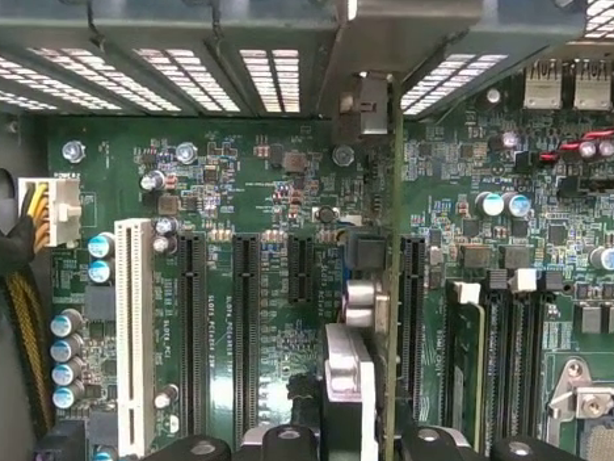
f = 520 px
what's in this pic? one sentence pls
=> The inside of an open computer case, showing a green motherboard with expansion slots, memory slots and gripper fingers along the bottom edge.
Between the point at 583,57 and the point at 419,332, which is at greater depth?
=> The point at 419,332
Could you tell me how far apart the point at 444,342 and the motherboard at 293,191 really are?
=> 82 mm
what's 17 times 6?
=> 102
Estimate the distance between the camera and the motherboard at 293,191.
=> 195 mm
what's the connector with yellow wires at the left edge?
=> A white power connector
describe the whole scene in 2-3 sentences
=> A green motherboard is mounted inside a metal computer case, with vented slot covers along the top. It has one white slot and several black expansion slots, a card standing upright near the middle, and memory slots to the right. Dark gripper parts reach in from the bottom edge.
